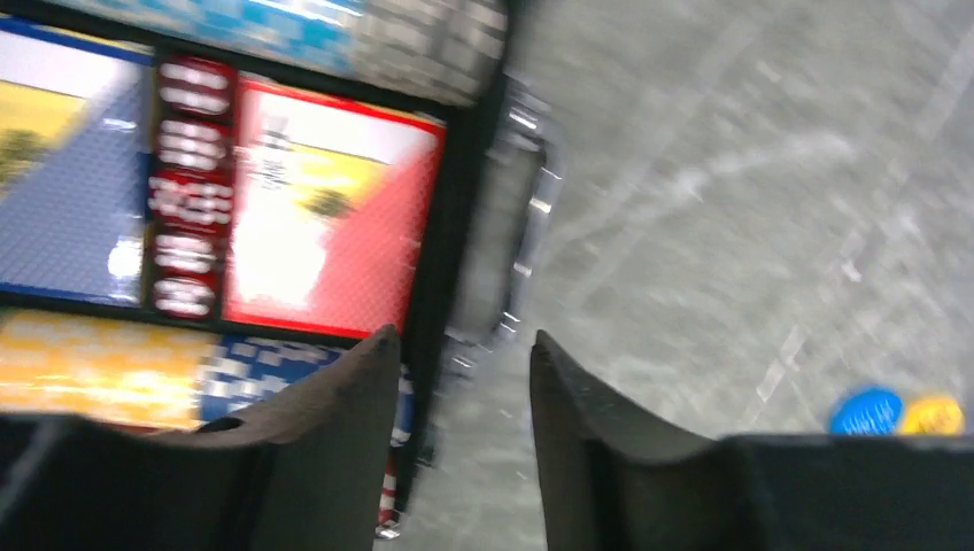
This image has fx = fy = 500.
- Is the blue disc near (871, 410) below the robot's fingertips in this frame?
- Yes.
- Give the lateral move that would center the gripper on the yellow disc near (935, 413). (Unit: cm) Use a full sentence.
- Measured left/right from the fingertips, the yellow disc near (935, 413) sits 30.1 centimetres to the right.
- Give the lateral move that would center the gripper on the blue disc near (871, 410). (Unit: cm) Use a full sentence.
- Measured left/right from the fingertips, the blue disc near (871, 410) sits 24.9 centimetres to the right.
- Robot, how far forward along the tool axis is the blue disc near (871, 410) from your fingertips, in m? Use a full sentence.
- For the fingertips to be even with the blue disc near (871, 410), the arm must advance 0.052 metres.
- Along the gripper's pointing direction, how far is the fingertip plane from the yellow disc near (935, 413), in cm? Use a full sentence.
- In the gripper's forward direction, the gap from the tips to the yellow disc near (935, 413) measures 5.7 centimetres.
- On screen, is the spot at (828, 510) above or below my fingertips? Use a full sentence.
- The spot at (828, 510) appears below the fingertips in the picture.
